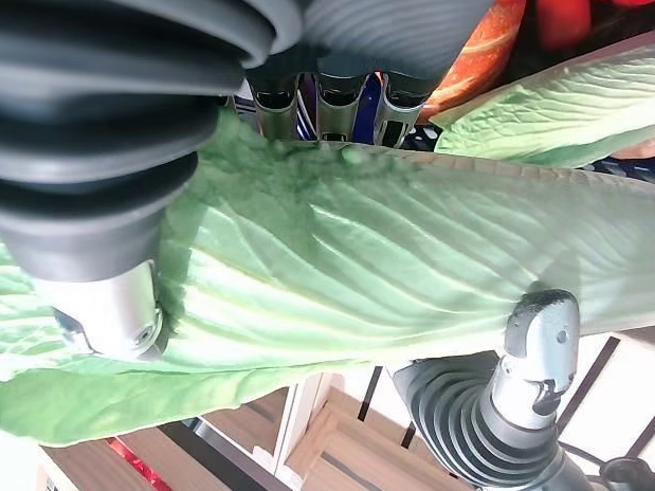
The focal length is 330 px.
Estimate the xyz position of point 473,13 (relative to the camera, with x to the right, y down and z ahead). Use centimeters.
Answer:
(3.0, -4.8, 7.4)

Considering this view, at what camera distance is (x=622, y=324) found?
0.130 metres

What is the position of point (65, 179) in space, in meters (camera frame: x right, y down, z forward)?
(-0.035, -0.009, 0.043)

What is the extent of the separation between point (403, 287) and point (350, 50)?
0.064m

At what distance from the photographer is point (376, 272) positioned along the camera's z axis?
0.331 feet

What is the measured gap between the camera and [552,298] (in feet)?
0.379

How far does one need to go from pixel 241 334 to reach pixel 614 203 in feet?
0.443

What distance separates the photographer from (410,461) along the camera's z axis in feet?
1.736

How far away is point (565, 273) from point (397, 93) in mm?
83

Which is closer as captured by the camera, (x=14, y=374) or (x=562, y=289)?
(x=14, y=374)

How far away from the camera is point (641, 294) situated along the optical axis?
4.98 inches

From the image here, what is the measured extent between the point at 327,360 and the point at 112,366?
6.5 centimetres

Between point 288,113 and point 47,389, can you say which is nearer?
point 47,389

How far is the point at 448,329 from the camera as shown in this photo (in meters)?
0.112

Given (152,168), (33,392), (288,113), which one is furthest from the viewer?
(288,113)

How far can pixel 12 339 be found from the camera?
8.5 centimetres

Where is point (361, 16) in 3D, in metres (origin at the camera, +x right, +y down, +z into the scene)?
(0.006, -0.045, 0.068)

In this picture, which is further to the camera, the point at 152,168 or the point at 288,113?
the point at 288,113

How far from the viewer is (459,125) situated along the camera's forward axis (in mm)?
363

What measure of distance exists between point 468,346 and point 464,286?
2.8cm

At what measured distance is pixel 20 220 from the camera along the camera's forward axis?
0.044 m

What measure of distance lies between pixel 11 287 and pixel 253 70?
84 mm

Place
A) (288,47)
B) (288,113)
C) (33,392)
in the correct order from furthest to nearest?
(288,113), (33,392), (288,47)
